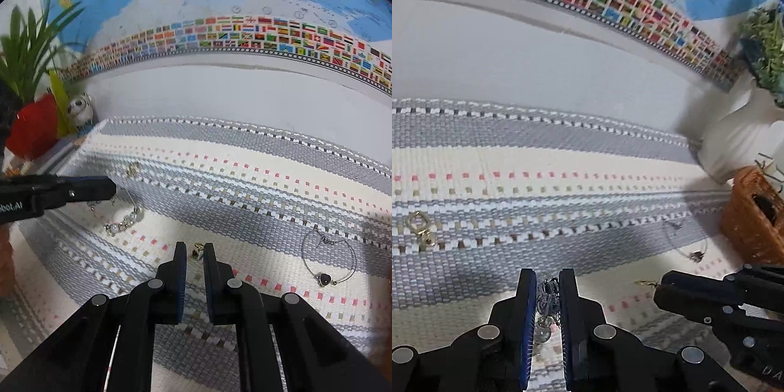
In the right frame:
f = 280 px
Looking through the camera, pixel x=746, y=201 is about 11.2 inches away.
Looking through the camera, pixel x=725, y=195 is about 17.0 inches away.
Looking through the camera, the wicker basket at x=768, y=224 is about 10.7 inches away.
